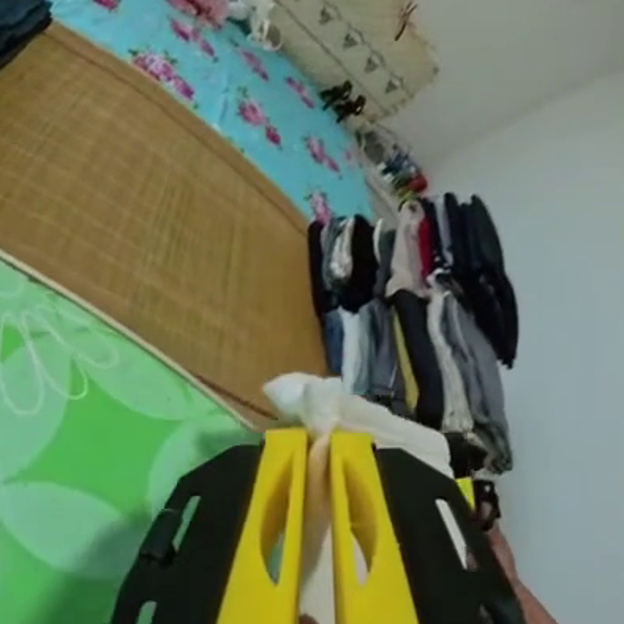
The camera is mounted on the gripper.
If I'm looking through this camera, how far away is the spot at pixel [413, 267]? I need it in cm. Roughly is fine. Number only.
93
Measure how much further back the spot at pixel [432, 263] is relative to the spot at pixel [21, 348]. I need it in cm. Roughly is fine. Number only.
76
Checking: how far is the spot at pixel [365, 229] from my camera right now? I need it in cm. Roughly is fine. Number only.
108
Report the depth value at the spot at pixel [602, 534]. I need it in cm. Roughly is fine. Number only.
128
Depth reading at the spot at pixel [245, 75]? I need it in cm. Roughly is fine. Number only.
142
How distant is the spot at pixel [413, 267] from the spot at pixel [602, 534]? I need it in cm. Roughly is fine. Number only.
126
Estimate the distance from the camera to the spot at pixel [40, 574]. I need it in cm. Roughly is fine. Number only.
11
